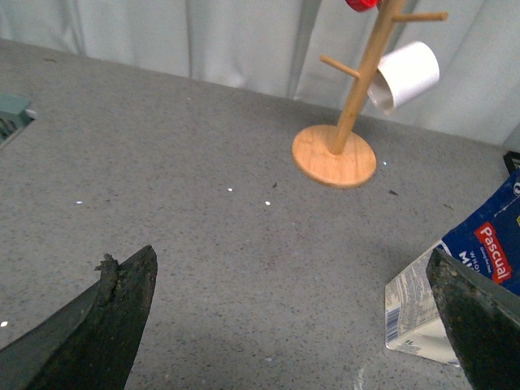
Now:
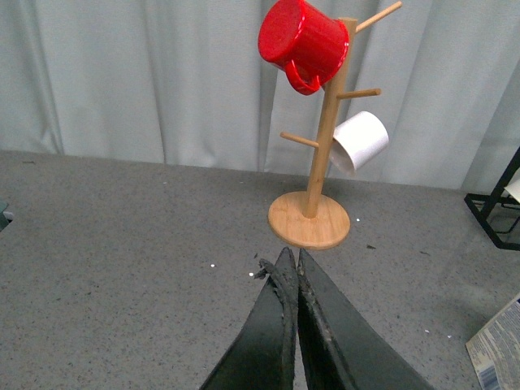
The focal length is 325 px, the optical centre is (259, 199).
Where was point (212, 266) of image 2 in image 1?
[229, 190]
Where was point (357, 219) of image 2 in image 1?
[384, 163]
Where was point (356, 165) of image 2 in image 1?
[396, 103]
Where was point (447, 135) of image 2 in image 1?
[504, 81]
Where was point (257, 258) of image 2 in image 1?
[275, 188]
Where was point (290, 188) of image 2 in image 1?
[319, 121]
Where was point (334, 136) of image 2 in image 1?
[378, 66]
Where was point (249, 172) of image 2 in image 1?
[277, 98]
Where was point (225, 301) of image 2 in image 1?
[239, 225]
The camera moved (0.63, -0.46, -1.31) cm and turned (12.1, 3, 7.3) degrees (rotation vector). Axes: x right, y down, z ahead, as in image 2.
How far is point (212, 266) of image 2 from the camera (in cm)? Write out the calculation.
Same point in image 1: (229, 190)
Lens distortion: small
Corrected for the turn = (229, 190) rotated by (-12.1, -3, -7.3) degrees = (215, 264)
Shift in x = 215 - 212 = 3 px, too small to triangulate
Depth ≈ 44.0 cm
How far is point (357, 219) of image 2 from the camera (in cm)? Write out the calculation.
Same point in image 1: (384, 163)
Lens distortion: small
Corrected for the turn = (384, 163) rotated by (-12.1, -3, -7.3) degrees = (363, 218)
Shift in x = 363 - 357 = 6 px, too small to triangulate
Depth ≈ 54.0 cm
